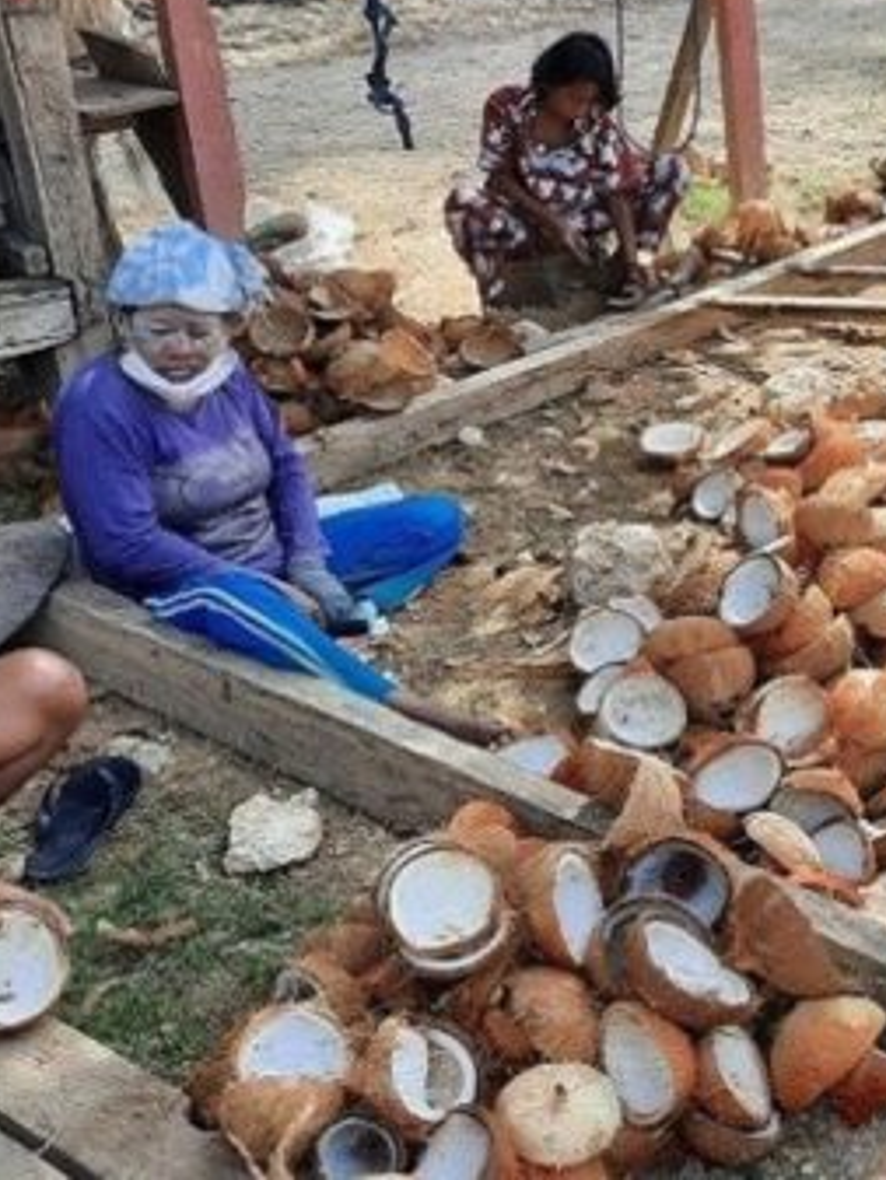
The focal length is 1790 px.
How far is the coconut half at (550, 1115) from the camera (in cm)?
214.6
